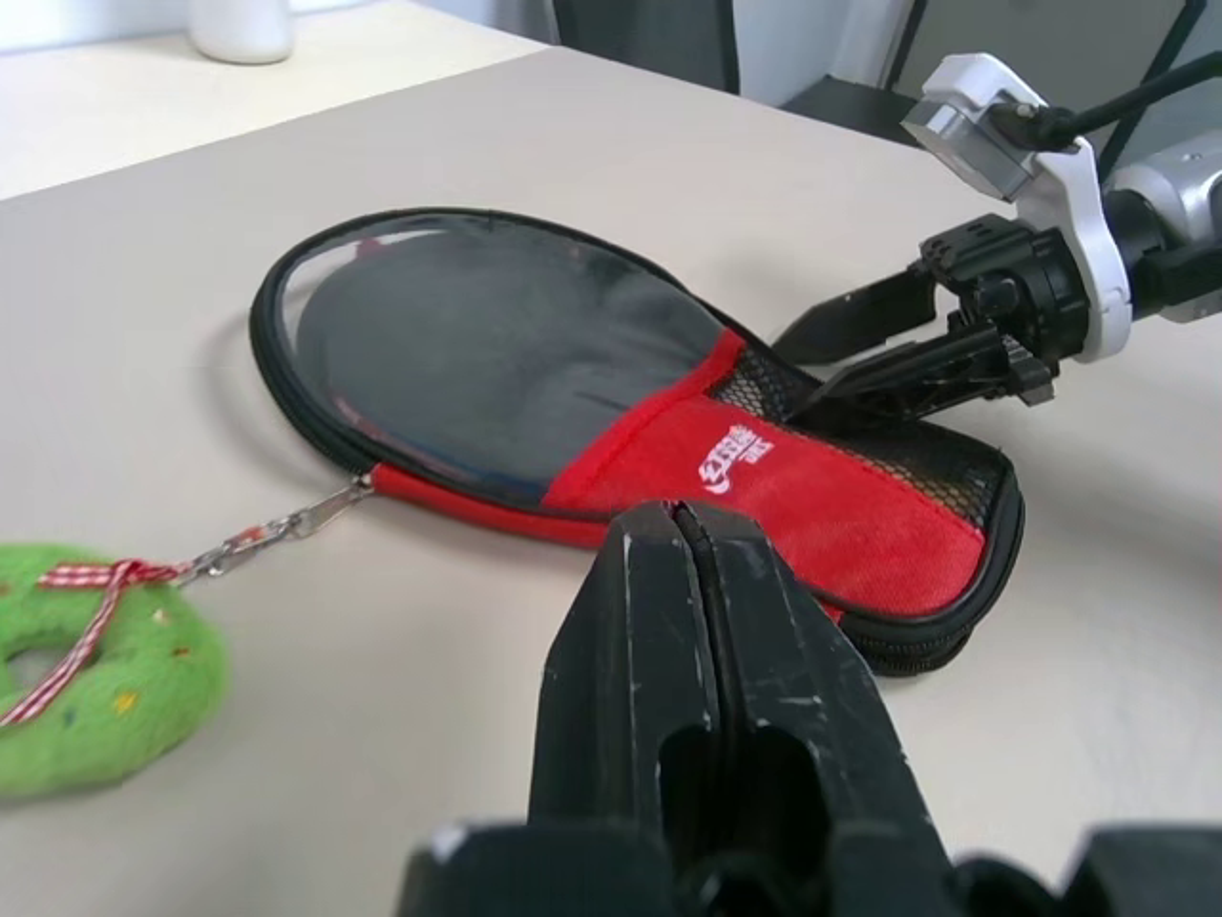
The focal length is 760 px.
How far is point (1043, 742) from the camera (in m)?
0.203
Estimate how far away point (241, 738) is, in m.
0.168
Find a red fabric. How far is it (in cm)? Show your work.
Pixel: (860, 533)
Edges: (627, 416), (969, 524)
Span in pixels = sqrt((969 - 627)**2 + (524 - 416)**2) = 359 px
Actual span ~ 11.5 cm
Distance from the camera = focal length * actual span / span in pixels = 760 * 11.5 / 359 = 24.3 cm
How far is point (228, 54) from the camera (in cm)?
53.2
